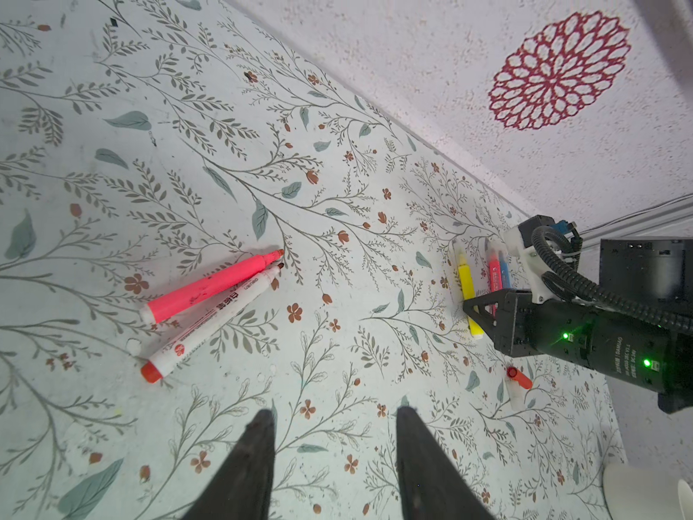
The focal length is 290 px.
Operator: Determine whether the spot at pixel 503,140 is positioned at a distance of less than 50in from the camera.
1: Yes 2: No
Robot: 1
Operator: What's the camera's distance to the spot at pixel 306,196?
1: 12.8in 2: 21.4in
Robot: 1
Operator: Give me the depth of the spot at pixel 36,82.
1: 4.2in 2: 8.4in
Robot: 2
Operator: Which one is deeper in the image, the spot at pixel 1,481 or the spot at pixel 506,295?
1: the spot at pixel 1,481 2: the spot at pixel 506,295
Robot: 2
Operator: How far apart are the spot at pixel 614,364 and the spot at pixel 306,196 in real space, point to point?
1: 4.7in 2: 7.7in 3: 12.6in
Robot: 3
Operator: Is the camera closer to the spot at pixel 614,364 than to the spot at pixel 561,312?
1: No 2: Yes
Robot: 2
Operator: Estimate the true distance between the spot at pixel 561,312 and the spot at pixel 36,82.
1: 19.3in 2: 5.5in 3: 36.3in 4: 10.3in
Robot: 1
